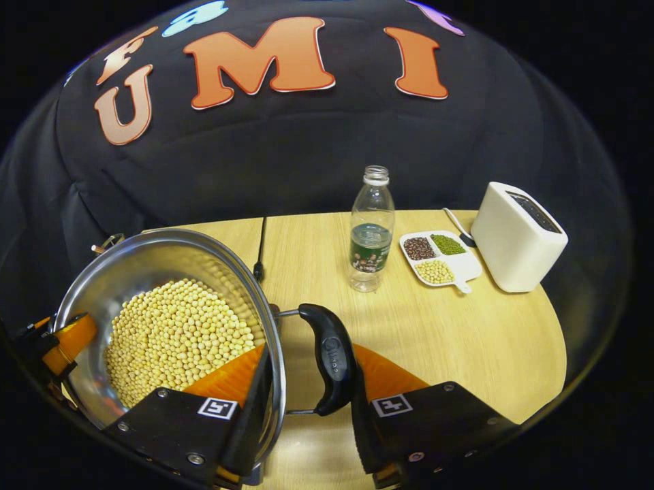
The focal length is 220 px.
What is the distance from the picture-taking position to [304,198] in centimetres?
58.4

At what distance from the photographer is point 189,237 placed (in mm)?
155

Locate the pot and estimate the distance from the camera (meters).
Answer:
[163,319], 0.163 meters

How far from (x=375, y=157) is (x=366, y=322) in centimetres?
45.4

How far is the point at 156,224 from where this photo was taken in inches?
20.93

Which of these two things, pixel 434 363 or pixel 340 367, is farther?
pixel 434 363

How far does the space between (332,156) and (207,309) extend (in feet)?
1.595

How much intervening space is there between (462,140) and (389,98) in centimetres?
25.5

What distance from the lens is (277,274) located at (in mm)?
398

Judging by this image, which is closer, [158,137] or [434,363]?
[434,363]

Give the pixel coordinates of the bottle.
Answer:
(372, 231)

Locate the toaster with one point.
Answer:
[516, 235]

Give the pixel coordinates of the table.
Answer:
[477, 340]

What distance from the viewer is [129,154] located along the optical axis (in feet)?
1.120

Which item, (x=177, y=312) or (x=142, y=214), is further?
(x=142, y=214)

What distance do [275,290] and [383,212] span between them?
9.23 inches

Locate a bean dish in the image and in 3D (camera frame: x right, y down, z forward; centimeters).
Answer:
[439,258], at (22.7, 2.9, 39.6)

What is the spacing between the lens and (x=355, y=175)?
56.0cm

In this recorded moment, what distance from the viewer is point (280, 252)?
0.450m

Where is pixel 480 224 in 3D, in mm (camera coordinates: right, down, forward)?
(354, -54, 407)

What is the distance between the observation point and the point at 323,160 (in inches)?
20.33

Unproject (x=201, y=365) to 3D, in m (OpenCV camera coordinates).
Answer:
(-0.102, 0.117, 0.134)
